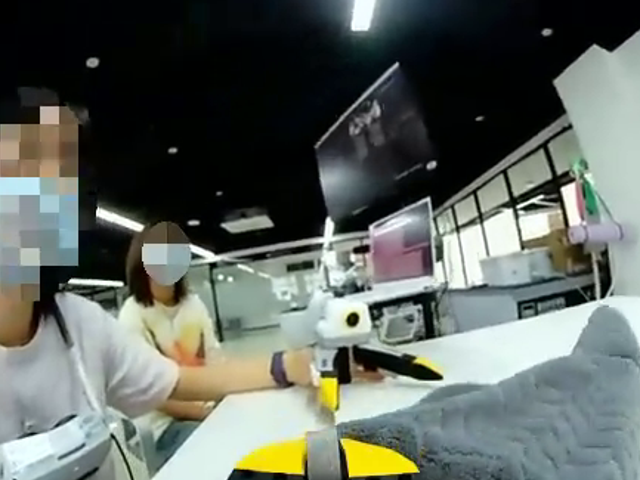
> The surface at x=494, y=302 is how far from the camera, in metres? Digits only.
2.048
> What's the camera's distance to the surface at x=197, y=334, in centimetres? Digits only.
95.4
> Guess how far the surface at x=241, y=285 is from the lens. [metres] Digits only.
5.652
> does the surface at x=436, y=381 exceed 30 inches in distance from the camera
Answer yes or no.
no
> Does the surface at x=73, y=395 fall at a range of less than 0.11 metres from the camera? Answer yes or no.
no
